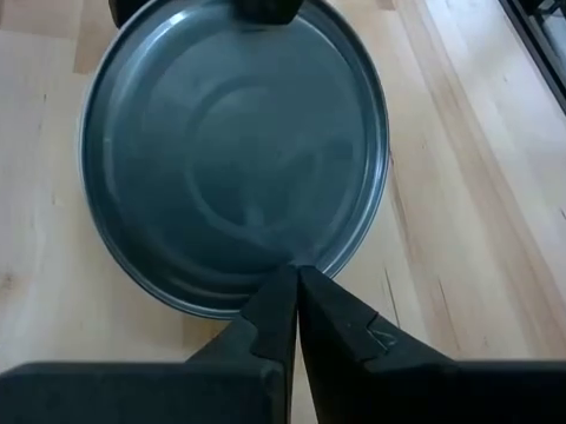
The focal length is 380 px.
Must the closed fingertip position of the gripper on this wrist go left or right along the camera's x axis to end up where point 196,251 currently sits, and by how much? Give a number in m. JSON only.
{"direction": "left", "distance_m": 0.028}

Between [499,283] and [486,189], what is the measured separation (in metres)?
0.048

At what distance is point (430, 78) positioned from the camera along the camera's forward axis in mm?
218

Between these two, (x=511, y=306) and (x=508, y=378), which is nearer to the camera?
(x=508, y=378)

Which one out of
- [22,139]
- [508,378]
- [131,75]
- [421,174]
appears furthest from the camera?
[421,174]

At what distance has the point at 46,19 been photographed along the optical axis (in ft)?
0.523

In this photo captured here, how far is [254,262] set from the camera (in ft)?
0.364

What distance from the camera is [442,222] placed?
0.171m

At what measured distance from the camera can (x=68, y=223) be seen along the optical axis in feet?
0.404

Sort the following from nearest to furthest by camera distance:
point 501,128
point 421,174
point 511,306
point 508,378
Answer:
point 508,378, point 511,306, point 421,174, point 501,128

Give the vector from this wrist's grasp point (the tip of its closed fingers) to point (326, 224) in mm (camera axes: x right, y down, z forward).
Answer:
(9, -16, 10)

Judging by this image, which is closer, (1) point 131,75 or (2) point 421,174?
(1) point 131,75

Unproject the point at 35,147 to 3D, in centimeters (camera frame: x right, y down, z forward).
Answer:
(-8.9, -2.3, 13.2)

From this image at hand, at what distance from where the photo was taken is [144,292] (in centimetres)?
12.0

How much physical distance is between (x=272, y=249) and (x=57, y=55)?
0.124m

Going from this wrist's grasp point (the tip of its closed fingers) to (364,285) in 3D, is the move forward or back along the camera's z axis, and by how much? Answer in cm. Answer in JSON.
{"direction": "forward", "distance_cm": 3.6}

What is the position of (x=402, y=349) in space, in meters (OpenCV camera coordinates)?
(0.019, 0.022, 0.062)

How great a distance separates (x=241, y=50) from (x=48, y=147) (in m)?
0.080

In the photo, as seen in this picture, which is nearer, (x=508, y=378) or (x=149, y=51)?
(x=508, y=378)

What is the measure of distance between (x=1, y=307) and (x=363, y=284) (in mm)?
119

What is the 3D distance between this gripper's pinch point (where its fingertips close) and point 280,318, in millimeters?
38

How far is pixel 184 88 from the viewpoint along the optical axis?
10.6 centimetres

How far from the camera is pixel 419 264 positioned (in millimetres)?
157

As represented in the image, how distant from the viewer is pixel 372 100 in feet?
0.395

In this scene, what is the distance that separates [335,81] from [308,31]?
0.017m

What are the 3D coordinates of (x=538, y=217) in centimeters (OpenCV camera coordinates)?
(12.3, 0.3, 19.0)

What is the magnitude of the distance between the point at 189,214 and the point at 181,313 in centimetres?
3.5
